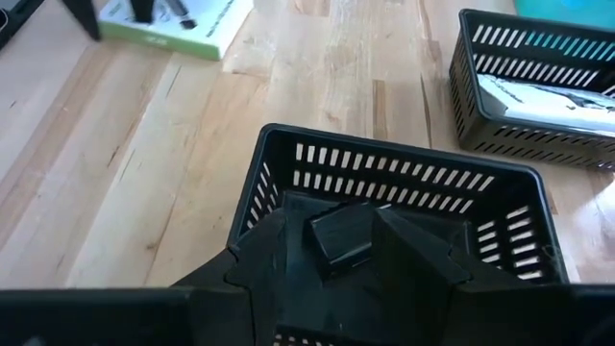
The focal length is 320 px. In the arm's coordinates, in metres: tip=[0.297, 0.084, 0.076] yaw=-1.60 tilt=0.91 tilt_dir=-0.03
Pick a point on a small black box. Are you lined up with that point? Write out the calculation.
Small black box: pixel (342, 238)
Where the gripper would land, going straight down: (324, 282)
Error right in the picture ≈ 0.008 m
Error up in the picture ≈ 0.017 m
Picture right, in the arm's axes = (cos(yaw), sin(yaw)) = (cos(-1.60), sin(-1.60)) = (-0.029, -1.000)
Picture up, in the arm's axes = (-sin(yaw), cos(yaw)) = (1.000, -0.029)
Move = error right * picture right + error up * picture up = 0.008 * (-0.029, -1.000) + 0.017 * (1.000, -0.029) = (0.017, -0.008) m
Target = tip + move = (0.297, 0.084) + (0.017, -0.008) = (0.314, 0.076) m
Distance to move = sqrt(0.017^2 + (-0.008)^2) = 0.019 m
Lined up (within 0.02 m)? 0.019 < 0.02, so yes
